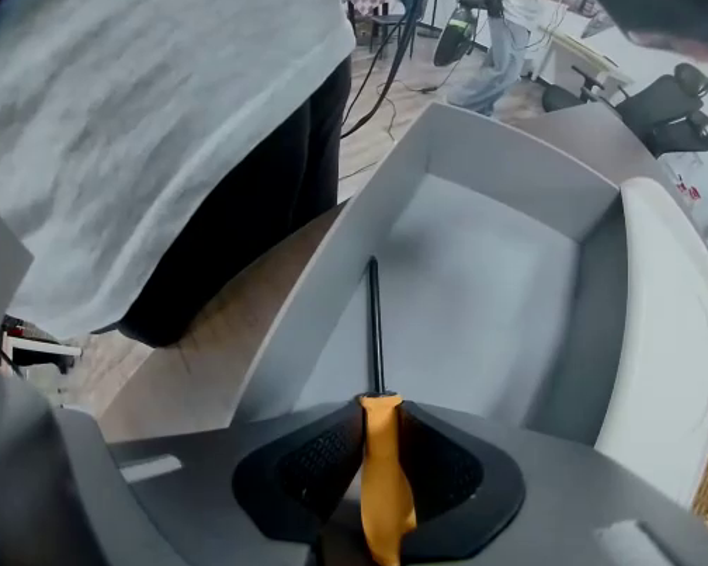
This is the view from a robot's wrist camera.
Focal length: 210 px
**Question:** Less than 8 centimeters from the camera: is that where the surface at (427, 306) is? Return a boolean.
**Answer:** False

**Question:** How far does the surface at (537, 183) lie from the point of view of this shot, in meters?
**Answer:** 0.099 meters

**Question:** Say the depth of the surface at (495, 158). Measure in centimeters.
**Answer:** 10.5 centimeters

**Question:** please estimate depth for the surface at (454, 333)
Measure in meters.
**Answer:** 0.103 meters

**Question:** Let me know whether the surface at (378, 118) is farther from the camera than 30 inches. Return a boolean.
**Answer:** True

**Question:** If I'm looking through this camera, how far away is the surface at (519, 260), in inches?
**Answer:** 4.3 inches

